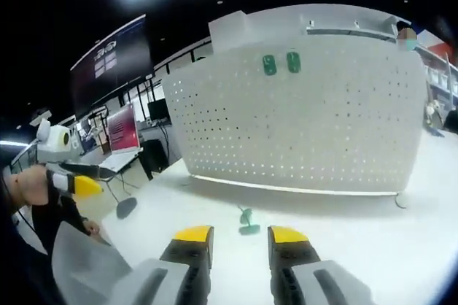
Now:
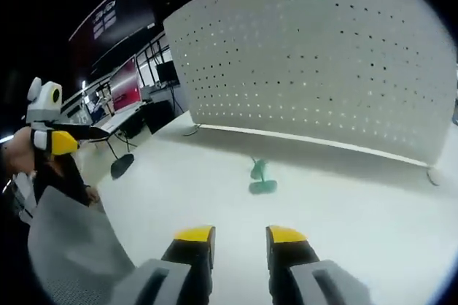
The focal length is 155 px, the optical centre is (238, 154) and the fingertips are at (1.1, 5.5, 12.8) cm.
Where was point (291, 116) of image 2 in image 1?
[272, 170]
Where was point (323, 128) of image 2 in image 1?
[301, 179]
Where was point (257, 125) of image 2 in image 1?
[244, 178]
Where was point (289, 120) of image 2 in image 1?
[271, 172]
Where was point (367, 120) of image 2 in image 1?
[342, 167]
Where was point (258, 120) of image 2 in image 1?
[244, 173]
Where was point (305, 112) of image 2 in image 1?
[285, 167]
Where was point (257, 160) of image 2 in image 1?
[244, 209]
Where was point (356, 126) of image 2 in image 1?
[332, 173]
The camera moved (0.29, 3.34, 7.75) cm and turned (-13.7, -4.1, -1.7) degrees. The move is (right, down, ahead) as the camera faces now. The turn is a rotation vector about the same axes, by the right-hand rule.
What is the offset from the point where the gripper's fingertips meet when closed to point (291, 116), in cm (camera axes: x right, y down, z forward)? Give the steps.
Same point in image 1: (272, 170)
Lens distortion: too large to triangulate
Depth ≈ 29.7 cm
Right of the camera ≈ 10.9 cm
Down from the camera ≈ -7.8 cm
From the fingertips = (right, down, depth) - fingertips = (10.9, -7.8, 29.7) - (1.1, 5.5, 12.8) = (9.8, -13.3, 16.9) cm
If I closed now, would that point be between the fingertips? no
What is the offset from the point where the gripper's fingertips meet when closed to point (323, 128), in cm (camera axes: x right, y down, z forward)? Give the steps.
Same point in image 1: (301, 179)
Lens distortion: too large to triangulate
Depth ≈ 27.3 cm
Right of the camera ≈ 17.1 cm
Down from the camera ≈ -5.1 cm
From the fingertips = (right, down, depth) - fingertips = (17.1, -5.1, 27.3) - (1.1, 5.5, 12.8) = (16.0, -10.6, 14.5) cm
If I closed now, would that point be between the fingertips? no
